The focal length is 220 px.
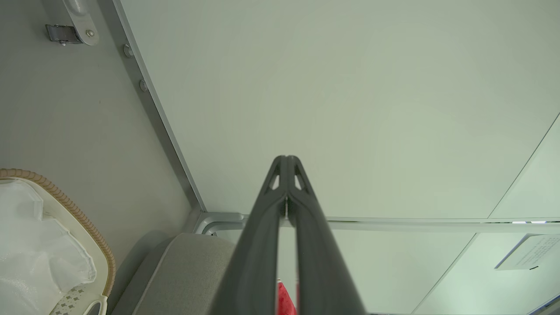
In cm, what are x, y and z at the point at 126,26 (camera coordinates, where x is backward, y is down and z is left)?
(-51.0, -30.6, 38.8)

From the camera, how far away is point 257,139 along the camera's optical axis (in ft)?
2.209

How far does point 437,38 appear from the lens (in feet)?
1.470

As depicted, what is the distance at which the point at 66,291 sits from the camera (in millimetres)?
357

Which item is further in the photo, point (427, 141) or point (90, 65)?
point (427, 141)

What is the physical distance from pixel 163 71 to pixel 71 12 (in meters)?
0.214

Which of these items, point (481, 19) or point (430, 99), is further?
point (430, 99)

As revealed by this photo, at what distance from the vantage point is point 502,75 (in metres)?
0.469

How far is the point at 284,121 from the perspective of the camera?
2.054 ft

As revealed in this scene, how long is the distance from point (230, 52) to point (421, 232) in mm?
952

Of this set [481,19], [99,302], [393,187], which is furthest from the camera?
[393,187]

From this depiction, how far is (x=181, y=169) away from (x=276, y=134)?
469 mm

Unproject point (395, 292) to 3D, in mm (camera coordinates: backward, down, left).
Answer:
(-1164, 807, -638)

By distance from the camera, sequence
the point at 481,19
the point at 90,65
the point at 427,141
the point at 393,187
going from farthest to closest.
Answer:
the point at 393,187, the point at 427,141, the point at 90,65, the point at 481,19

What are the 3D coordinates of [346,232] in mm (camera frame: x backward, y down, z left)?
(-899, 354, -275)

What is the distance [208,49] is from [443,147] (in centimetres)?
70.0

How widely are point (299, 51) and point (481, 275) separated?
131.7 centimetres

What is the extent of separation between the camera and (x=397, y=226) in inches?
32.32

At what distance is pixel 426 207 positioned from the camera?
76.7cm

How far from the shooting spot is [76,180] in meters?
0.455

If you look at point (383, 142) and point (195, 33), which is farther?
point (383, 142)

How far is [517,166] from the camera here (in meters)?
0.613

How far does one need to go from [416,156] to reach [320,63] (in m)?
0.404
